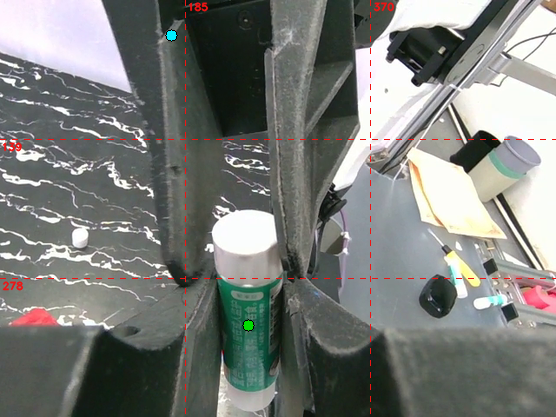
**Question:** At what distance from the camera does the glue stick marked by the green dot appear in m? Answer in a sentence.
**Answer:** The camera depth at the glue stick marked by the green dot is 0.107 m.

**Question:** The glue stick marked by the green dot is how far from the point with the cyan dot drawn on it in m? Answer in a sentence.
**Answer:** Measured in 3D, the distance from the point with the cyan dot drawn on it to the glue stick marked by the green dot is 0.085 m.

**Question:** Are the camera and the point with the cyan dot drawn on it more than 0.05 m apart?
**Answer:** yes

